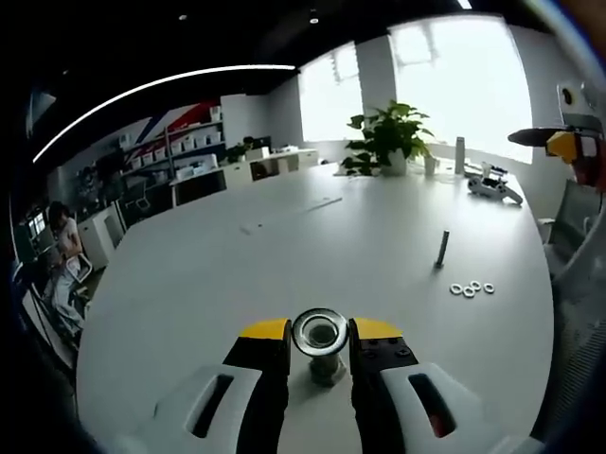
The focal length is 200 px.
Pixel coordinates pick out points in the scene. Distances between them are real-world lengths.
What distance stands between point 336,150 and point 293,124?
5.060 ft

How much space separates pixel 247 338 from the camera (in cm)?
8.5

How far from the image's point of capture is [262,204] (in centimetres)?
61.3

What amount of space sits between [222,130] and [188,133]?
943mm

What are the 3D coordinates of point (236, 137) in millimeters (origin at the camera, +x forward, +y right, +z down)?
(4573, -2128, -2469)

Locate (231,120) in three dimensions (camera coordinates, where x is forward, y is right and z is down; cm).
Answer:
(436.2, -225.5, -292.1)

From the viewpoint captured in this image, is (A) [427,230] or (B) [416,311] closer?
(B) [416,311]

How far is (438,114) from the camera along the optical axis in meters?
1.670

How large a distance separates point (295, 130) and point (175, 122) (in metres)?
3.267

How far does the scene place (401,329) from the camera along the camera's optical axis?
17.7cm

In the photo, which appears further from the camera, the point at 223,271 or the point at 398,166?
the point at 398,166

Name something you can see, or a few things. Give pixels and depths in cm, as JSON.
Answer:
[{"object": "threaded stud", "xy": [442, 248], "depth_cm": 24.2}, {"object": "white tabletop", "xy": [284, 255], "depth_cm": 33.5}, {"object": "potted plant", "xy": [387, 138], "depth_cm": 73.3}, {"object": "short metal fitting", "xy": [320, 343], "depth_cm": 10.4}]

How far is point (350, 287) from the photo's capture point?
25.0 centimetres

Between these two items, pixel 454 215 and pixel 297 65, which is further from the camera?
pixel 297 65

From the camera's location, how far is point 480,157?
4.742 feet

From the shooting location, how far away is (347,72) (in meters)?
2.463

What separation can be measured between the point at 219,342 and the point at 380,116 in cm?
97.6

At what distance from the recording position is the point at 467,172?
788 millimetres
